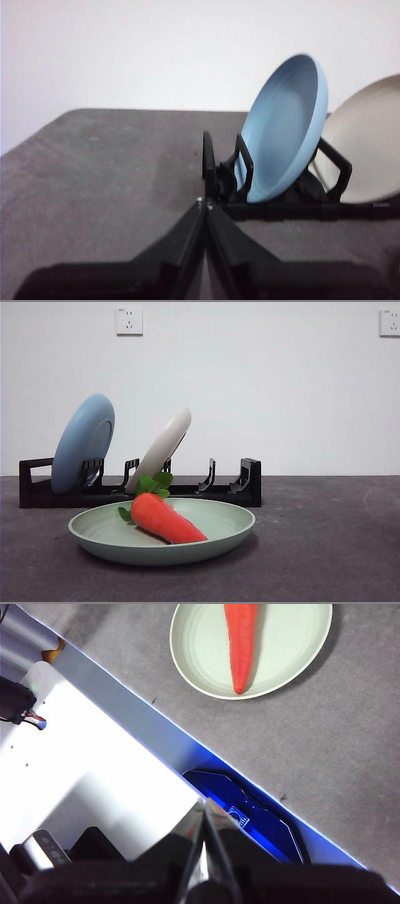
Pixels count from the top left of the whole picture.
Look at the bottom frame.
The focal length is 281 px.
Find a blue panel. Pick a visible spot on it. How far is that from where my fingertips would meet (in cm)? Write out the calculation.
Where the fingertips would meet: pixel (204, 807), depth ~ 13.4 cm
Blue panel: pixel (250, 813), depth ~ 94.4 cm
Forward = object depth - fingertip depth = 94.4 - 13.4 = 81.0 cm
Right of the fingertips ~ 15.2 cm
Down from the fingertips ~ 17.7 cm
Straight-line distance = sqrt(forward**2 + right**2 + down**2) = sqrt(81.0**2 + 15.2**2 + 17.7**2) = 84.3 cm
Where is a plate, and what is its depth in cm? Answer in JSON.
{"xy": [287, 660], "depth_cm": 34.0}
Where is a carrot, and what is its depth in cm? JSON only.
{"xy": [241, 648], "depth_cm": 34.0}
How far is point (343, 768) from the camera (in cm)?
30.4
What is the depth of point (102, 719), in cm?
42.2
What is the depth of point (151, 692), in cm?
40.3
